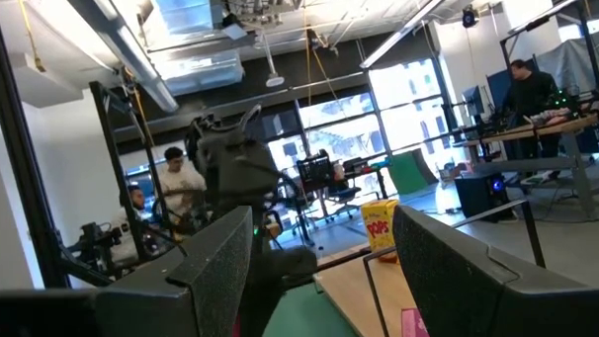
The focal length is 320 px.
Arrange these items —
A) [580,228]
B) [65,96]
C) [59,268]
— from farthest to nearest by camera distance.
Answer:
1. [65,96]
2. [580,228]
3. [59,268]

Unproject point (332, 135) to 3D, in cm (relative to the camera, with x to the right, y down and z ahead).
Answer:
(49.0, -48.2, 479.2)

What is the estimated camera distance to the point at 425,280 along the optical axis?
0.09 metres

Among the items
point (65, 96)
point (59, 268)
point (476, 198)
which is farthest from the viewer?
point (65, 96)

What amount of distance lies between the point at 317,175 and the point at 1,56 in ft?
11.29

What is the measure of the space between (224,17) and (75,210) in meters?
2.70

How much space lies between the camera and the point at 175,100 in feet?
14.73

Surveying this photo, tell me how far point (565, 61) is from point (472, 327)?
12.425ft

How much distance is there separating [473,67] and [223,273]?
5334mm

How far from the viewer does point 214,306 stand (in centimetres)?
7.3

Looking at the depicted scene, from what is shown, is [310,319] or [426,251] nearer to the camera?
[426,251]

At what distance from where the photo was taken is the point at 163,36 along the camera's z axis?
135.83 inches

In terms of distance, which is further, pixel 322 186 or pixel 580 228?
pixel 322 186

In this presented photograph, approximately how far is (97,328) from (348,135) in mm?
4873

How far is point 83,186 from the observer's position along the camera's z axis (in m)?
3.69

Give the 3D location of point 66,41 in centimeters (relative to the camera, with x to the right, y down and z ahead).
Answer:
(-223.6, -122.6, 309.7)

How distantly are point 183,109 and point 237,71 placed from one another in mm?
931

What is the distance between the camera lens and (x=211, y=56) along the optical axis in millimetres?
3909

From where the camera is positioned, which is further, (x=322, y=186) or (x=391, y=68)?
(x=391, y=68)

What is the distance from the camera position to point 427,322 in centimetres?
8.5

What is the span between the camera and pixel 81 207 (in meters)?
3.66

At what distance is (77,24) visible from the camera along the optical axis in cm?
294.6

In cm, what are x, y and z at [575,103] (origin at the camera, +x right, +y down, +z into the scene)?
(211.6, -50.0, 244.2)
